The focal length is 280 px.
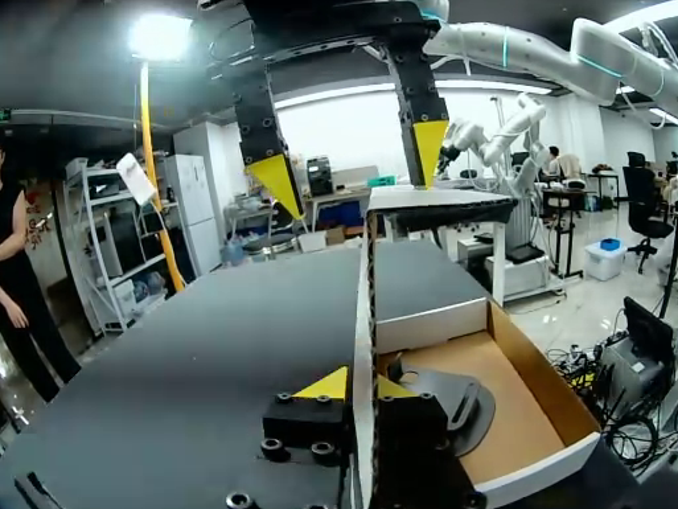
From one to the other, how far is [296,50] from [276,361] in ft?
0.980

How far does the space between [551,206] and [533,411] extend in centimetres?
434.4

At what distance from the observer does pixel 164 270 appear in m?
3.163

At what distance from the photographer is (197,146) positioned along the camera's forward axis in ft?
14.242

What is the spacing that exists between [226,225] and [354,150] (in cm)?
262.0

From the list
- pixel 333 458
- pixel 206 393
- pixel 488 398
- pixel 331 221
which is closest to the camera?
pixel 333 458

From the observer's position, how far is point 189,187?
3.794m

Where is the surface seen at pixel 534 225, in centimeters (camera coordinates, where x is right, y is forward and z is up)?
(144.5, 170.4, 23.7)

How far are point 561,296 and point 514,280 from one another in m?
0.493

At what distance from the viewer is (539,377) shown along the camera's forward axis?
0.528ft

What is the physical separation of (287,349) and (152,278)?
3.315m

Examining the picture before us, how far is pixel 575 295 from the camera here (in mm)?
1488

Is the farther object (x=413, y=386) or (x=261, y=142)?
(x=413, y=386)

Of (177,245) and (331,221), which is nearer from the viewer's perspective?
(177,245)

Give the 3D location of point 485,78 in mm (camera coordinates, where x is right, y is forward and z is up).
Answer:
(2652, 3927, 3344)

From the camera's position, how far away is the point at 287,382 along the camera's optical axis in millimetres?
260

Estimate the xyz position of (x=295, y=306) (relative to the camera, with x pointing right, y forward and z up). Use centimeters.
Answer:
(-7.2, 44.7, -8.3)

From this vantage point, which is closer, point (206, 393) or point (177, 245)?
point (206, 393)

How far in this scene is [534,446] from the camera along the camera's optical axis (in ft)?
0.392

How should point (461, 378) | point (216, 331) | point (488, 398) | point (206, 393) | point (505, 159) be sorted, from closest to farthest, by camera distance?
point (488, 398) < point (461, 378) < point (206, 393) < point (216, 331) < point (505, 159)

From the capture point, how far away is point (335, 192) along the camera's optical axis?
4.490 meters

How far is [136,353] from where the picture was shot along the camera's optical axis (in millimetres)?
357

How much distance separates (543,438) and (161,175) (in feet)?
14.912
